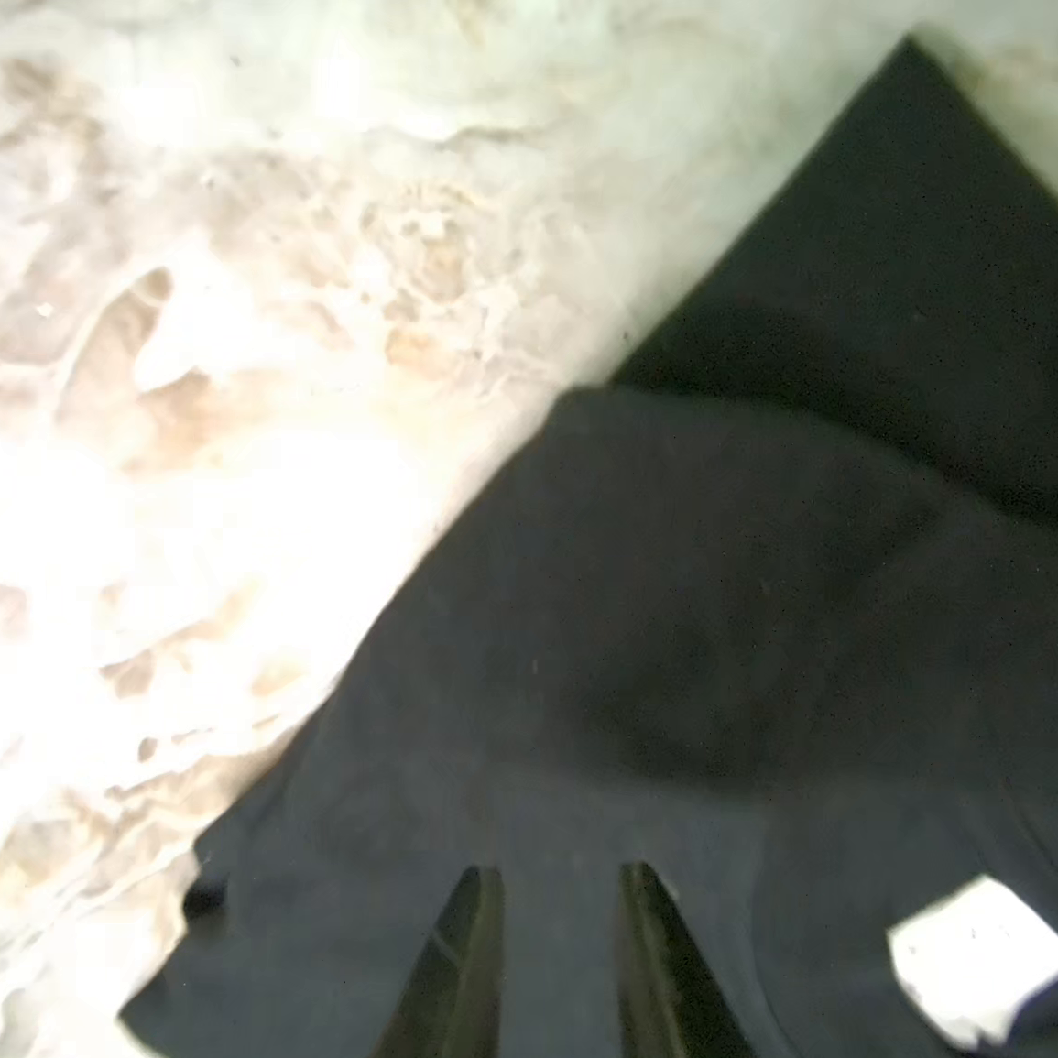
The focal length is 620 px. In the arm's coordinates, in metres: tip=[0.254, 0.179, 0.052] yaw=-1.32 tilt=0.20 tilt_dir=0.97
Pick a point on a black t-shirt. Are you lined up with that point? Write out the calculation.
Black t-shirt: at (888, 605)
Going straight down, the gripper lands at: (586, 760)
Offset right in the image ≈ 0.053 m
Offset up in the image ≈ 0.035 m
Image right, in the arm's axes = (cos(yaw), sin(yaw)) = (cos(-1.32), sin(-1.32)) = (0.248, -0.969)
Image up, in the arm's axes = (-sin(yaw), cos(yaw)) = (0.969, 0.248)
Move = offset right × image right + offset up × image up = 0.053 × (0.248, -0.969) + 0.035 × (0.969, 0.248) = (0.047, -0.043) m
New position = tip + move = (0.254, 0.179) + (0.047, -0.043) = (0.301, 0.136) m
Length of the move = √(0.047² + (-0.043)²) = 0.064 m
Lined up (within 0.02 m)? 0.064 ≥ 0.02, so no
